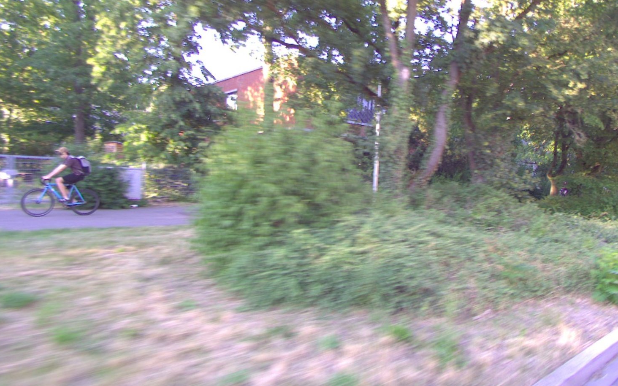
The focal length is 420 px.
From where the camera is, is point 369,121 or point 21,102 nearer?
point 369,121

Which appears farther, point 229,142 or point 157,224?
point 157,224

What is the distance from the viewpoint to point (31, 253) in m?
6.30

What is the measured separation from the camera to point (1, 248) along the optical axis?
6.47 meters

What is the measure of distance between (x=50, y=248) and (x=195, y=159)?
2.79 metres

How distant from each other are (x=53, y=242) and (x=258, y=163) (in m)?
4.28

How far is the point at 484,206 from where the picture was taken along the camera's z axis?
7749 millimetres

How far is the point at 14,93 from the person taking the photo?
2295cm

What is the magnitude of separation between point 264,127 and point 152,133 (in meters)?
12.5

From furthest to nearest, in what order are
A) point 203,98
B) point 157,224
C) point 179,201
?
point 203,98, point 157,224, point 179,201

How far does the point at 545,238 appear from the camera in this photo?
654cm

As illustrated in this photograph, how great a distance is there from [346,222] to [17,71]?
25.1m

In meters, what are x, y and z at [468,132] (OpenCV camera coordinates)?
(3.69, -1.34, 9.39)

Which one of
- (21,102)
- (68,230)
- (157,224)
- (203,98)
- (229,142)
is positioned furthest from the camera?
(21,102)

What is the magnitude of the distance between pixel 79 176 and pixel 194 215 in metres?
7.44

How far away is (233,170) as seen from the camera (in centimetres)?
564

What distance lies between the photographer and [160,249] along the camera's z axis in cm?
695

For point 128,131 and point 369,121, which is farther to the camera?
point 128,131

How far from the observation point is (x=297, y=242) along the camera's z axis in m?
4.97

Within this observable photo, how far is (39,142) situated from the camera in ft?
86.7

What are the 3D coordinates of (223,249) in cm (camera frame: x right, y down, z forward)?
(-107, 68, 539)

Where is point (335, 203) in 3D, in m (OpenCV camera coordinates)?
(0.38, 0.15, 5.82)

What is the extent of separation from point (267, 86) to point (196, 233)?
2.07m
